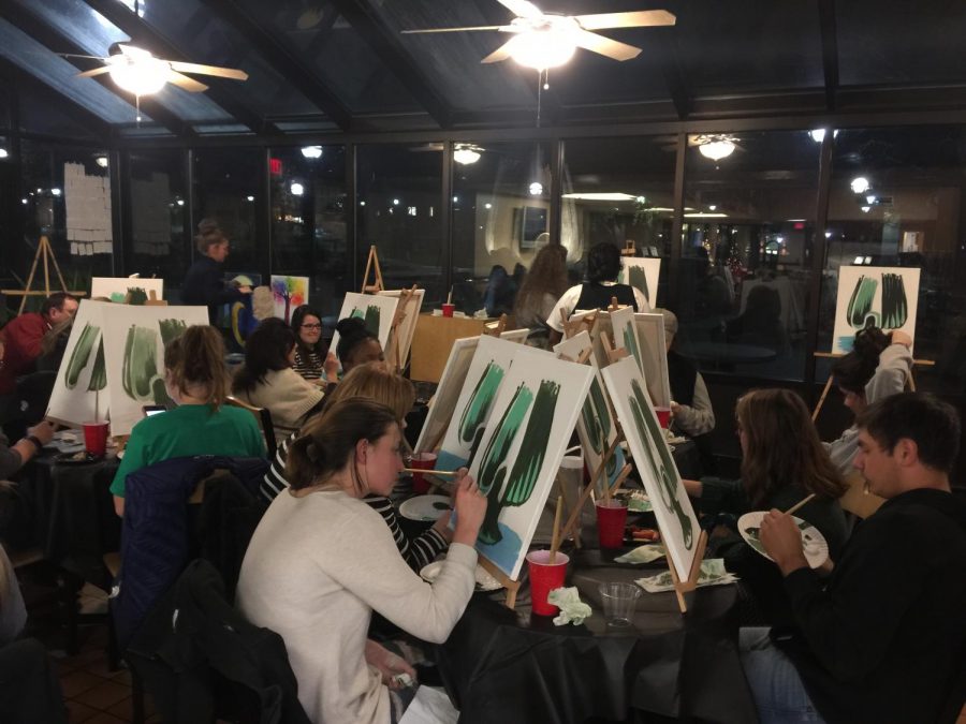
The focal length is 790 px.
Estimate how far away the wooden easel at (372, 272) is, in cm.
590.4
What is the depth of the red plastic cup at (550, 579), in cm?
181.3
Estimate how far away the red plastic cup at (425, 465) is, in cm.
275.0
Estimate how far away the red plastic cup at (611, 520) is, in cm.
221.9
